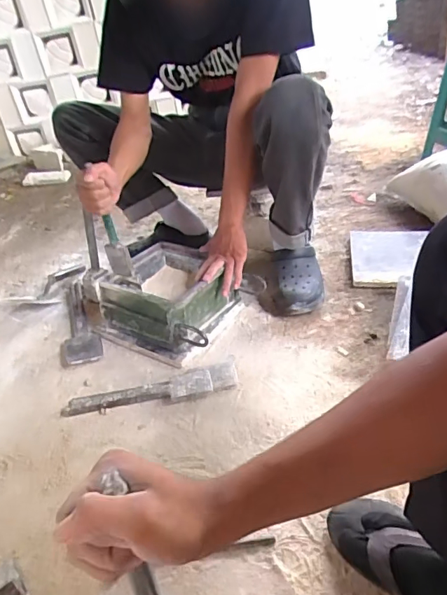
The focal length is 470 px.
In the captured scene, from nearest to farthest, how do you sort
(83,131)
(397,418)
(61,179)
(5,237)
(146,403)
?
(397,418), (146,403), (83,131), (5,237), (61,179)

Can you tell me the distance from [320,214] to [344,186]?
0.257m

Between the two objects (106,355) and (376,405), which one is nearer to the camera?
(376,405)

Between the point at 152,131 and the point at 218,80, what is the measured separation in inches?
7.66

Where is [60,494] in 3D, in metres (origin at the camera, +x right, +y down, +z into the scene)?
(-0.259, 0.313, 0.745)

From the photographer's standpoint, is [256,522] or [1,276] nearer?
[256,522]

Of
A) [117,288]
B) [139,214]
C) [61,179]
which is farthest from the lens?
[61,179]

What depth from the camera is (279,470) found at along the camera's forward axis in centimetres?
31.8

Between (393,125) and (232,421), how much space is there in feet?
6.521

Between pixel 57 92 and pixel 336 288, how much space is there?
1.536 metres

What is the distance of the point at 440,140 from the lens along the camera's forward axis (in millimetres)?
1607

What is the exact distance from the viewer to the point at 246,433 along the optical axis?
804 mm

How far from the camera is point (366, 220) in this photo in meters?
1.401

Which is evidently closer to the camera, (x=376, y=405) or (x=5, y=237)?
(x=376, y=405)

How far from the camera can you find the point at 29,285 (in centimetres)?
124.9

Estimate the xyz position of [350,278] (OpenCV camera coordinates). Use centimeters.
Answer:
(31.7, -4.8, 117.0)

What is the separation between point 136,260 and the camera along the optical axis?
1068mm

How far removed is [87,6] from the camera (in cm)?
164.4

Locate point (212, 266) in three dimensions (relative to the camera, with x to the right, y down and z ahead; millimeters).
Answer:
(-23, -66, 997)

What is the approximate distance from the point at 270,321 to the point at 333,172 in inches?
37.36

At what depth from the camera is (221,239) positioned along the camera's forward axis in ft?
3.460

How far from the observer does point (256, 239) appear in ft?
4.074

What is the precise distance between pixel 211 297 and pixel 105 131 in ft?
1.602
